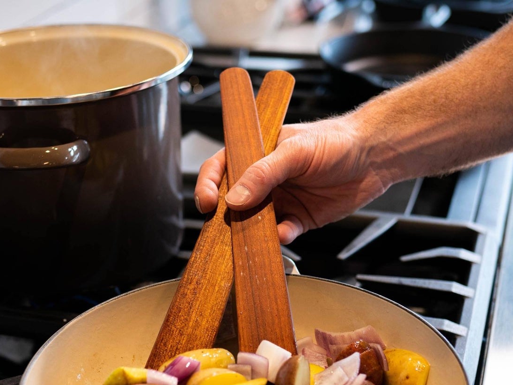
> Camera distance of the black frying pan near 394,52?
In this image, the depth of the black frying pan near 394,52 is roughly 152.7 cm.
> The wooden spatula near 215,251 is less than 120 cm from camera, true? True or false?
true
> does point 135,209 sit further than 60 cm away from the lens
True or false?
true
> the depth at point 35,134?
The z-distance from the camera to point 35,134 is 85.7 cm.
